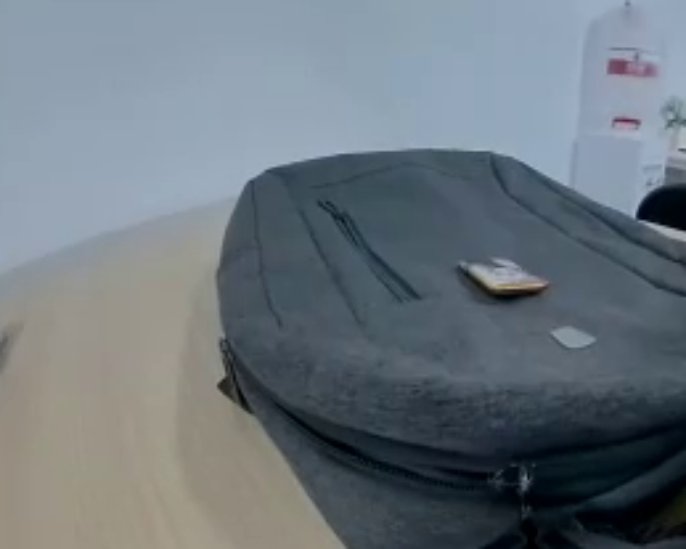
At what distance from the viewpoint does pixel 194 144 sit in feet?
2.564

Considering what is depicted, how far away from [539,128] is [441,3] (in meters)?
0.523

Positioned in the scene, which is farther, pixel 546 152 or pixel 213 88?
pixel 546 152

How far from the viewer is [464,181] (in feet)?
1.316

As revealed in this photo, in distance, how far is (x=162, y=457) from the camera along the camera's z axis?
0.198 m

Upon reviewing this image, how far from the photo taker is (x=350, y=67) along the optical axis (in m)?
0.873

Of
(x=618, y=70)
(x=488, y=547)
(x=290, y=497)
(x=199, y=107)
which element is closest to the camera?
(x=488, y=547)

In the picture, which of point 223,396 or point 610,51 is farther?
point 610,51

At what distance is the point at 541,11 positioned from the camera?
1054mm

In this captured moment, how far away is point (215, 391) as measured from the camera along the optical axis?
24.4cm

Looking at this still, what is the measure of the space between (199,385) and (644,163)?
146.4cm

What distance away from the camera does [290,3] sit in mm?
775

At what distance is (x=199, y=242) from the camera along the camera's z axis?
566 millimetres

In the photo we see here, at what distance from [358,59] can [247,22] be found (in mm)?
244

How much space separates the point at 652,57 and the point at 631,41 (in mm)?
90

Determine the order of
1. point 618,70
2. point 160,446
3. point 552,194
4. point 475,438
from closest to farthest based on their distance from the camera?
point 475,438, point 160,446, point 552,194, point 618,70

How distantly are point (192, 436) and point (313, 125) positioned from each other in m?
0.772

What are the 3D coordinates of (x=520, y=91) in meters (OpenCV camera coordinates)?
(0.488, -0.578, 1.113)

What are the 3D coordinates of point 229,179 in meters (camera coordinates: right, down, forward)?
(-0.222, -0.182, 0.831)

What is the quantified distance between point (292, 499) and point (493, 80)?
46.55 inches

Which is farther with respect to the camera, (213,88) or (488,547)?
(213,88)

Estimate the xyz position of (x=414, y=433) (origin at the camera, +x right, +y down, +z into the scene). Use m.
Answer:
(0.020, 0.049, 0.117)

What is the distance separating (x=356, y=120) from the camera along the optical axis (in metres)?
0.920
